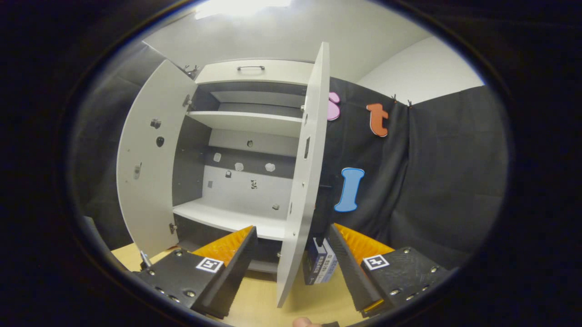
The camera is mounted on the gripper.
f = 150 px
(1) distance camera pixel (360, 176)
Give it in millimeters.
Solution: 825 millimeters
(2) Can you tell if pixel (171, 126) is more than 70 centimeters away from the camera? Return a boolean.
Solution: false
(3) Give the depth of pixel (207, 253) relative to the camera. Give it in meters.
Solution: 0.08 meters
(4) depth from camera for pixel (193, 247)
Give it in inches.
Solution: 19 inches
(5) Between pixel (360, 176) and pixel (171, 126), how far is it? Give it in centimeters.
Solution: 101 centimeters
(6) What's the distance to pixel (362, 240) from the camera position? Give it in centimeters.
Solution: 10 centimeters
